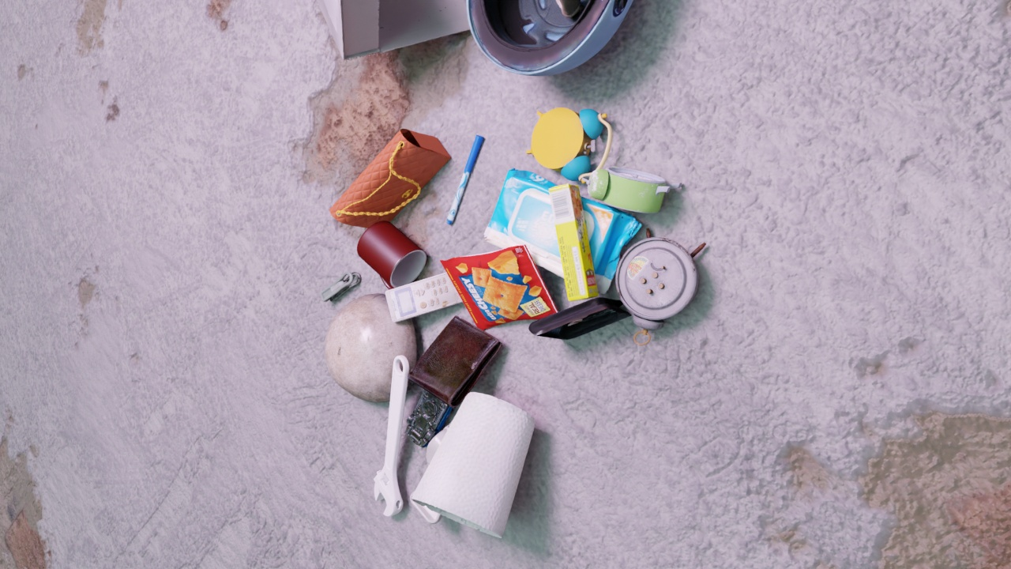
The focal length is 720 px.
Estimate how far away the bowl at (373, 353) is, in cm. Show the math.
Edges: (371, 293), (371, 402)
Actual span ≈ 17.1 cm
Span in the image = 402 - 293 = 109 px
Distance from the camera = focal length * actual span / span in the image = 720 * 17.1 / 109 = 113.0 cm
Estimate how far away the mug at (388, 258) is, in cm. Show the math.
Edges: (364, 231), (416, 278)
Actual span ≈ 11.0 cm
Span in the image = sqrt((416 - 364)^2 + (278 - 231)^2) = 70 px
Distance from the camera = focal length * actual span / span in the image = 720 * 11.0 / 70 = 113.1 cm
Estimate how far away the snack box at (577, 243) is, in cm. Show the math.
Edges: (562, 184), (583, 300)
Actual span ≈ 15.1 cm
Span in the image = sqrt((583 - 562)^2 + (300 - 184)^2) = 118 px
Distance from the camera = focal length * actual span / span in the image = 720 * 15.1 / 118 = 92.1 cm
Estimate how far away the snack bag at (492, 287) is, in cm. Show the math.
Edges: (441, 261), (557, 310)
Actual span ≈ 17.7 cm
Span in the image = sqrt((557 - 441)^2 + (310 - 261)^2) = 126 px
Distance from the camera = focal length * actual span / span in the image = 720 * 17.7 / 126 = 101.1 cm
